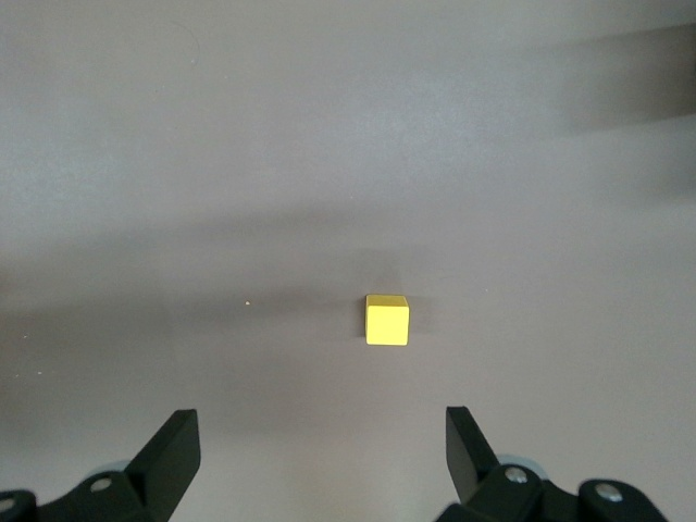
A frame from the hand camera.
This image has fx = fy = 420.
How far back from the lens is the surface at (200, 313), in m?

0.559 m

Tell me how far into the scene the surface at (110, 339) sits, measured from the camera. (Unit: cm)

56.9 cm

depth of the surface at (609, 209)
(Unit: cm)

51.9 cm

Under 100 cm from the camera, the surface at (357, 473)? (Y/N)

Y

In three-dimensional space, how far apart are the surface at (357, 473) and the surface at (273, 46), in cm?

57.9 cm

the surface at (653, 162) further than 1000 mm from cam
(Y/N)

N

